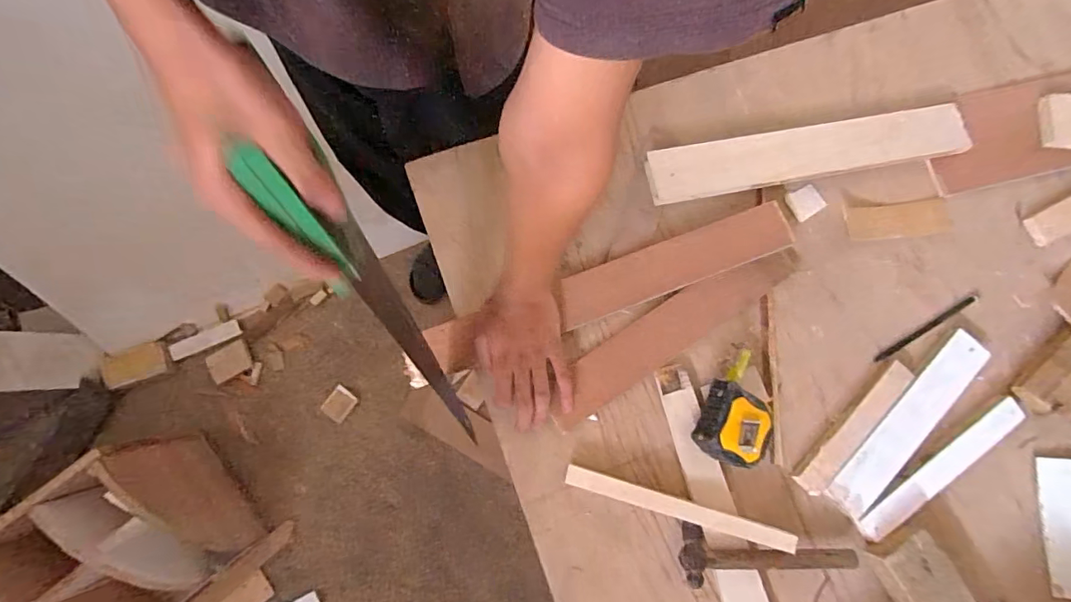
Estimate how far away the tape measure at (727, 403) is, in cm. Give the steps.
Edges: (743, 348), (743, 468)
Actual size ≈ 13.7 cm
Apparent size = 468 - 348 = 120 px
Focal length ≈ 500 px
Depth = focal length × actual size / apparent size = 500 × 13.7 / 120 = 57.1 cm
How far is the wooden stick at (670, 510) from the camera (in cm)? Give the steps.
Edges: (566, 474), (797, 545)
Actual size ≈ 26.6 cm
Apparent size = √((797 - 566)² + (545 - 474)²) = 242 px
Depth = focal length × actual size / apparent size = 500 × 26.6 / 242 = 55.0 cm
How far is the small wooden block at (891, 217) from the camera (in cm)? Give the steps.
Edges: (845, 224), (949, 214)
Actual size ≈ 13.2 cm
Apparent size = √((949 - 845)² + (224 - 214)²) = 104 px
Depth = focal length × actual size / apparent size = 500 × 13.2 / 104 = 63.5 cm
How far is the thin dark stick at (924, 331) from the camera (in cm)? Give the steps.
Edges: (873, 361), (977, 294)
Actual size ≈ 15.5 cm
Apparent size = √((977 - 873)² + (361 - 294)²) = 124 px
Depth = focal length × actual size / apparent size = 500 × 15.5 / 124 = 62.5 cm
